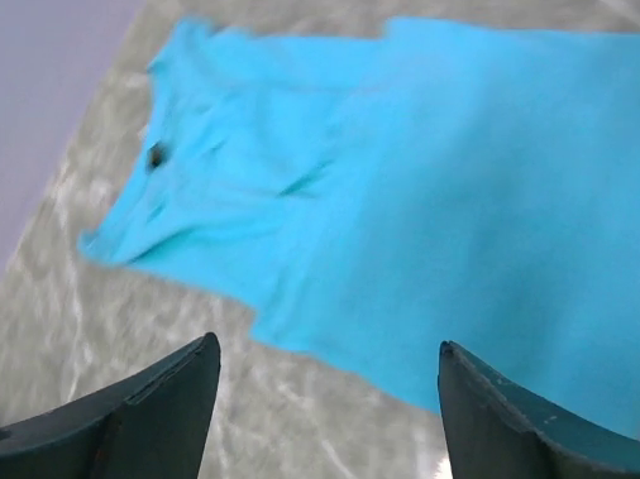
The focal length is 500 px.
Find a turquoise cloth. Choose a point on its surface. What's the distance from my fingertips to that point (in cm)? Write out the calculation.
Where the fingertips would meet: at (327, 351), depth: about 14.9 cm
Turquoise cloth: at (505, 194), depth: about 27.6 cm
Forward = object depth - fingertip depth = 27.6 - 14.9 = 12.7 cm
Right of the fingertips: about 9.4 cm
Down from the fingertips: about -7.3 cm
Distance = sqrt(forward^2 + right^2 + down^2) = sqrt(12.7^2 + 9.4^2 + (-7.3)^2) = 17.4 cm
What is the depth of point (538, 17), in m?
0.294
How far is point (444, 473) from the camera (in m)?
0.267
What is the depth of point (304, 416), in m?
0.308
